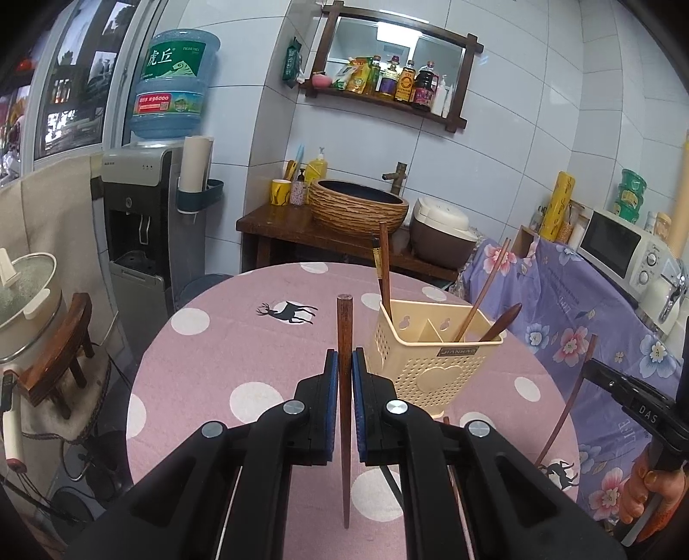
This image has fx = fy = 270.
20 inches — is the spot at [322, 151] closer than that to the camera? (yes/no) No.
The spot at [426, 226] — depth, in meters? 0.802 meters.
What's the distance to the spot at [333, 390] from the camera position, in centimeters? 9.2 centimeters.
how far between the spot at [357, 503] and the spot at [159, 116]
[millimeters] 976 millimeters.
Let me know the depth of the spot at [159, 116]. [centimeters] 50.9 centimeters.
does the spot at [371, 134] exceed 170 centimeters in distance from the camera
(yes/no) No.
